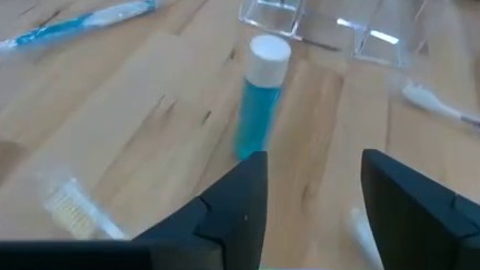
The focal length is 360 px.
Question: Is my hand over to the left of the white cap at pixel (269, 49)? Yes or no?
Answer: No

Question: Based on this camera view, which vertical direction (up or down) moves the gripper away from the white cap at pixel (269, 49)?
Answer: Down

